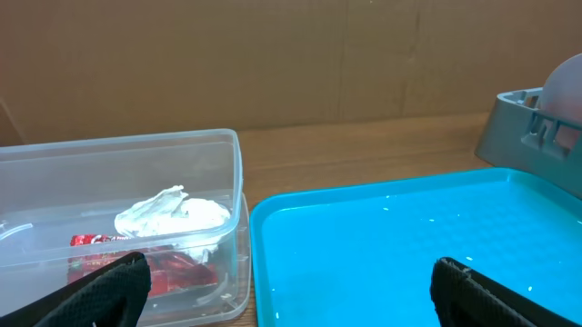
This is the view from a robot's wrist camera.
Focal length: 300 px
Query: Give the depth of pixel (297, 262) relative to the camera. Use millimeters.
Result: It's roughly 312 millimeters from the lens.
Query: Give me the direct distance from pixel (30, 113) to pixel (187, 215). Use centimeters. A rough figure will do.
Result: roughly 48 centimeters
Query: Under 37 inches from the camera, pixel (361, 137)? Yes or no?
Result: yes
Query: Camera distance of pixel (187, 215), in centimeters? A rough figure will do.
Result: I'd estimate 33 centimeters.
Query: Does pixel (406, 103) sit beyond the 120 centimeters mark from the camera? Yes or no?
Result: no
